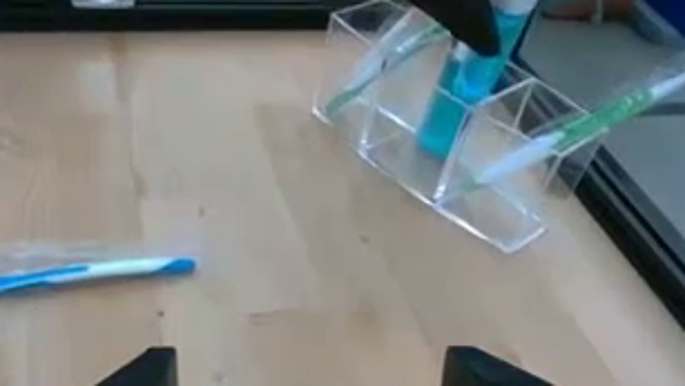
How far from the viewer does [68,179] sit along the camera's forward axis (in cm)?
42.9

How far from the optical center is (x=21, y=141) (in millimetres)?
448

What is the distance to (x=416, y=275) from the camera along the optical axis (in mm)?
429

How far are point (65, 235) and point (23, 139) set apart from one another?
0.097 metres

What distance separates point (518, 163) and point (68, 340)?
0.285 m

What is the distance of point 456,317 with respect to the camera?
409 mm

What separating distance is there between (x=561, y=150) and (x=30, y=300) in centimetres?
31.0

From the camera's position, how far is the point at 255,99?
1.767ft

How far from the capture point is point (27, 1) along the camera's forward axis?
54.1cm

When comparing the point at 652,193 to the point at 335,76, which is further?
the point at 652,193

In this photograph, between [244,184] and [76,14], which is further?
[76,14]

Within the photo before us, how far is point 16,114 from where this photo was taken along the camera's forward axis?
1.533 feet

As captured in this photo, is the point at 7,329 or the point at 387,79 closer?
the point at 7,329

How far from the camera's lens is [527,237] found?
0.477 metres

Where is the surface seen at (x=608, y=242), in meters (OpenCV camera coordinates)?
(0.169, 0.033, 0.492)

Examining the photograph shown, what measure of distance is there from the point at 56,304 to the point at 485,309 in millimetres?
237

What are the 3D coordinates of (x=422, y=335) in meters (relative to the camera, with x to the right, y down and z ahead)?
(0.042, 0.077, 0.393)

